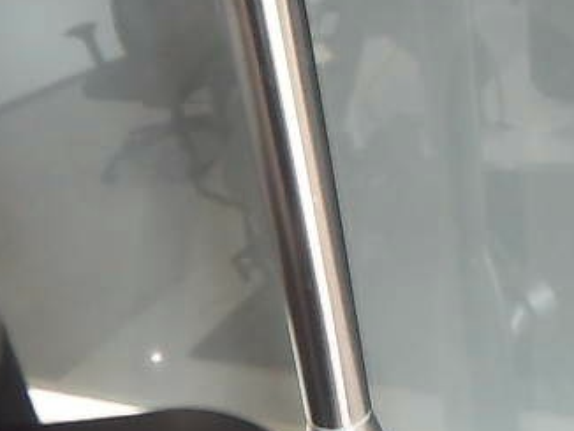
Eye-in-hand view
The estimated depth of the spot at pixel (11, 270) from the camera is 0.462m.
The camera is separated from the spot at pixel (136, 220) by 0.398m.
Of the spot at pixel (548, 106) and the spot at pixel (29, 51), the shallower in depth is the spot at pixel (548, 106).
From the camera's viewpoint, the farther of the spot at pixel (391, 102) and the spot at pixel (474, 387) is the spot at pixel (474, 387).
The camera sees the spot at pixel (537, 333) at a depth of 0.317m.
